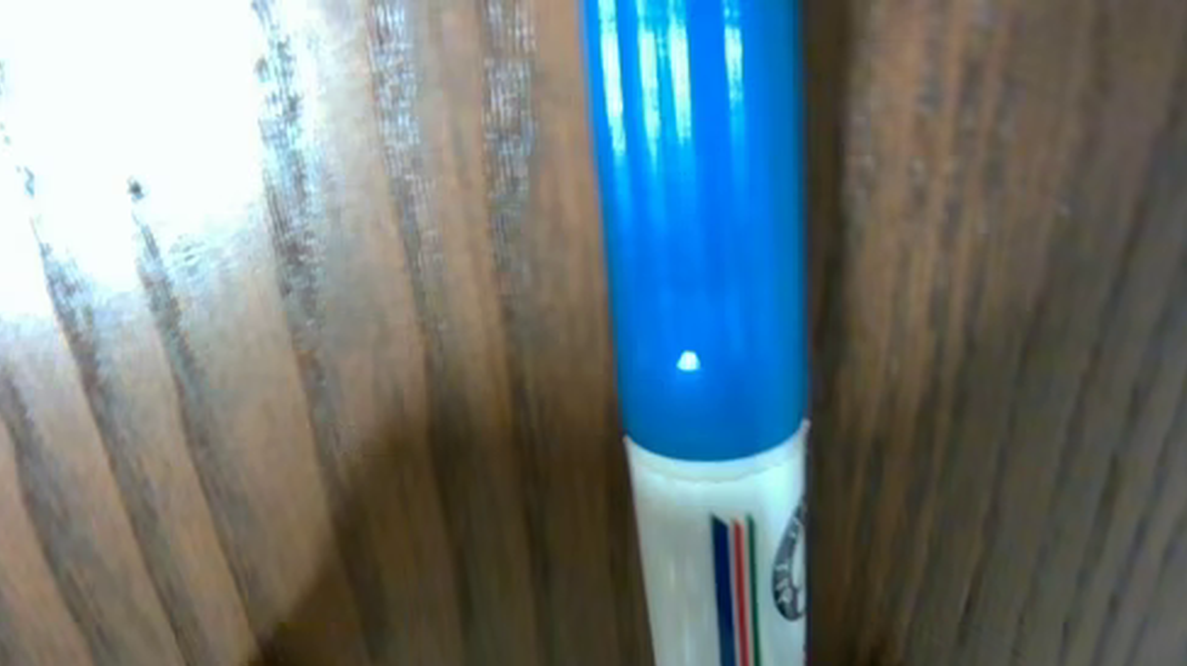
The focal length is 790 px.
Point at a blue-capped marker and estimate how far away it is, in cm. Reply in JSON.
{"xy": [692, 59], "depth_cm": 5.1}
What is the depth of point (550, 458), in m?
0.079
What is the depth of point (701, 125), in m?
0.052
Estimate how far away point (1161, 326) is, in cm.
7.3
